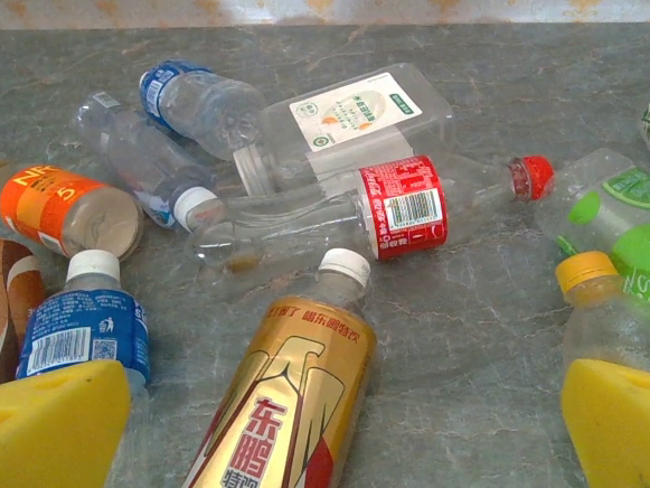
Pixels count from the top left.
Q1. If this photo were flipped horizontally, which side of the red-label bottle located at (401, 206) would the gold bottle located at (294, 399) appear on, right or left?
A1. right

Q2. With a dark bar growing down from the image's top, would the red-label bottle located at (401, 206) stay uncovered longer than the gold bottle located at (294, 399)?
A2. no

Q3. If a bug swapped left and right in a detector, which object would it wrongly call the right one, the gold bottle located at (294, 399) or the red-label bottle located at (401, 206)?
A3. the gold bottle

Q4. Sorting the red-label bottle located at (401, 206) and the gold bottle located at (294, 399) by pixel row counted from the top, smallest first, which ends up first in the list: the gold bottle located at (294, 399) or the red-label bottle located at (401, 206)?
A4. the red-label bottle

